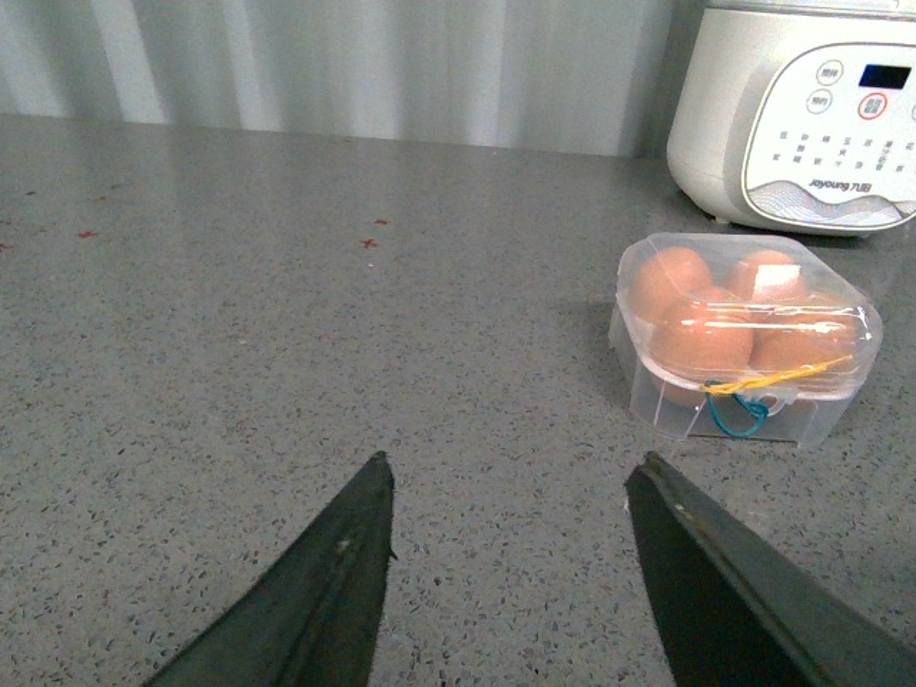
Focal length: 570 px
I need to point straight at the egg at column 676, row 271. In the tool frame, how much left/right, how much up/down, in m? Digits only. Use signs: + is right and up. 0.100, -0.037
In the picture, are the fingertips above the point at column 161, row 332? no
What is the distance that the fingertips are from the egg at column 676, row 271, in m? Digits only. 0.215
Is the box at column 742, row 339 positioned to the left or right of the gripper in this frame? right
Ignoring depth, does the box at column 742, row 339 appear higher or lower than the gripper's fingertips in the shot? higher
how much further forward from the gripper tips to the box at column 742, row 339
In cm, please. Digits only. 13.4
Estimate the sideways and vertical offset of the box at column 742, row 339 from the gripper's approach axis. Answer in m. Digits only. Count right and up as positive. 0.113, -0.047
